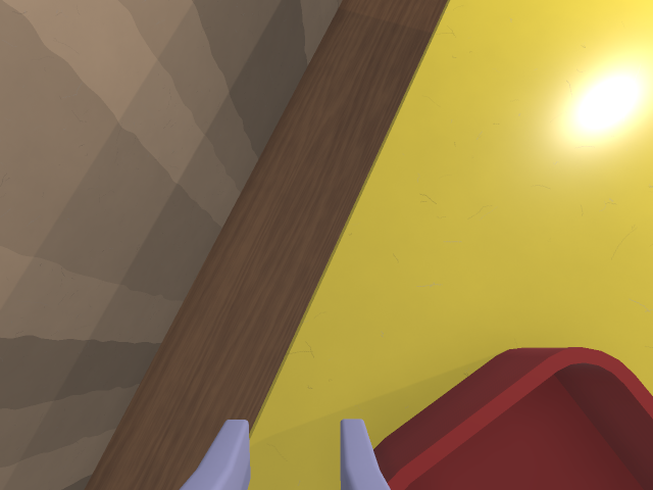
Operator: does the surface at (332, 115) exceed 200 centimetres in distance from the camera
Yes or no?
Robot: no
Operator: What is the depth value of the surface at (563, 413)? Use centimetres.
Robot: I'd estimate 24.8 centimetres.
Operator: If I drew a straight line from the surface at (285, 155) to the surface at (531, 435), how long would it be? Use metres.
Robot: That's roughly 0.883 metres.
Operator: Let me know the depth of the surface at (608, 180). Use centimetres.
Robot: Around 28.6 centimetres.
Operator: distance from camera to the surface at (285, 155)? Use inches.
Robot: I'd say 40.6 inches.
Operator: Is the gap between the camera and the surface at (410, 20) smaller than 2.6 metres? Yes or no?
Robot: yes
